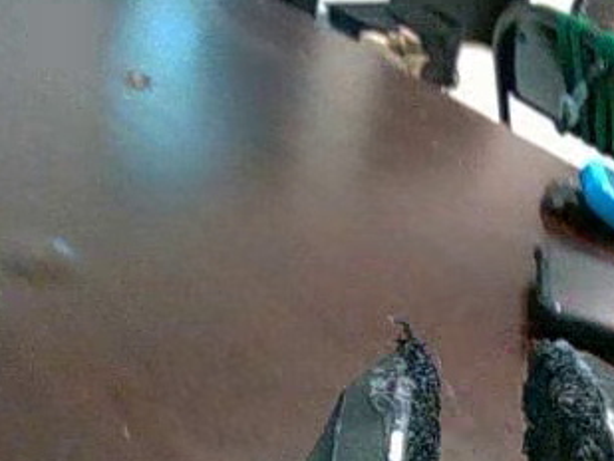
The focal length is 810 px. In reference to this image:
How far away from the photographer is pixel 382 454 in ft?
0.262

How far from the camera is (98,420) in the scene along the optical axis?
28.0 centimetres

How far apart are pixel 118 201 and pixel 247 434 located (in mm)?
174

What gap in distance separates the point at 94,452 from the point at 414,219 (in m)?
0.253

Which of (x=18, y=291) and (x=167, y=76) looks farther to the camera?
(x=167, y=76)

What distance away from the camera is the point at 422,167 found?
0.541m

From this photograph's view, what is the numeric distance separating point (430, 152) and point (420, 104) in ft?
0.315

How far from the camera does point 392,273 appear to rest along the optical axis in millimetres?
408

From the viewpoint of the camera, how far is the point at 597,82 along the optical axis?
0.958 m

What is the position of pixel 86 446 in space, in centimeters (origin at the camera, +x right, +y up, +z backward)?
(-7.1, -7.0, -26.8)

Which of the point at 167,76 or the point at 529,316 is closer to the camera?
the point at 529,316

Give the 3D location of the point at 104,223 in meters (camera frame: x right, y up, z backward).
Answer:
(-0.094, 0.003, -0.396)

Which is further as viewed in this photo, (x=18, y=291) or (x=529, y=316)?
(x=529, y=316)

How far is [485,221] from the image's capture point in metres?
0.484

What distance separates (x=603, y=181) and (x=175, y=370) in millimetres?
315

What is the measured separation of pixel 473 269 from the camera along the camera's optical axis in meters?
0.429

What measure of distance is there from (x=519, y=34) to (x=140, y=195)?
795 millimetres

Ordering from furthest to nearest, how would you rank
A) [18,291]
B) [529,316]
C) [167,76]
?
[167,76]
[529,316]
[18,291]

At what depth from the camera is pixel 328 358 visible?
33.4 cm

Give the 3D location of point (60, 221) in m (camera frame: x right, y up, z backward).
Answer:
(-0.112, 0.003, -0.389)

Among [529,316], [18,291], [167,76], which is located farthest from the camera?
[167,76]

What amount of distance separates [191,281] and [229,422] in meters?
0.092

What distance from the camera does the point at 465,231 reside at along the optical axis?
18.42 inches
